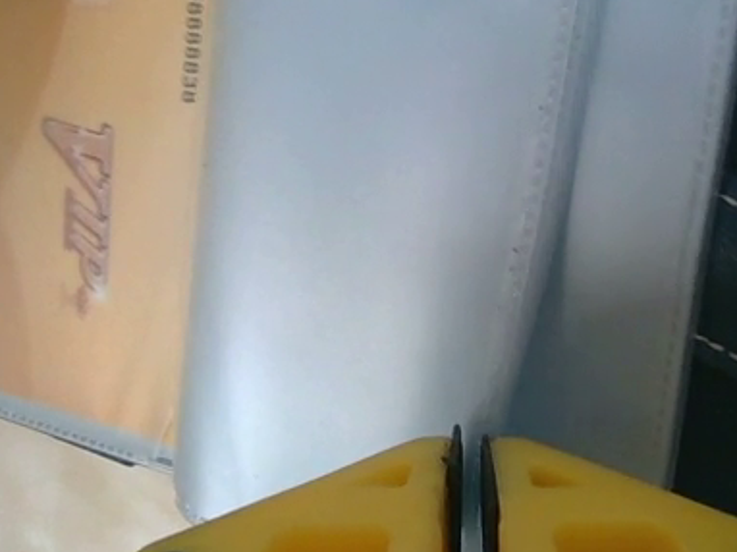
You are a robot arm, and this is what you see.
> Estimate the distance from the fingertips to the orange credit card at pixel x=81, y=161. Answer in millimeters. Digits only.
82
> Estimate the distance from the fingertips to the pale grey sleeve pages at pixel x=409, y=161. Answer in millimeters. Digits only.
40
